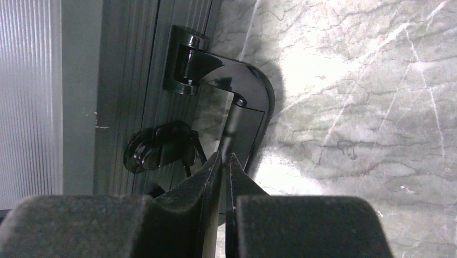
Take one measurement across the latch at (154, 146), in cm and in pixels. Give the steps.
Actual size: about 5.1 cm
Edge pixels: (127, 146), (202, 147)
Size in pixels = sqrt((202 - 127)^2 + (147 - 146)^2) = 75 px
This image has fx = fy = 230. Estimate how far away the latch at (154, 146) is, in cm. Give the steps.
Depth = focal length * actual size / size in pixels = 230 * 5.1 / 75 = 15.6 cm
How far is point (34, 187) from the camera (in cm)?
15.5
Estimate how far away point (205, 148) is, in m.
0.198
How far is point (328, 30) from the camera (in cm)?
13.2
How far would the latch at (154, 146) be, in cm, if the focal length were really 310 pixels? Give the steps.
Depth = focal length * actual size / size in pixels = 310 * 5.1 / 75 = 21.1 cm
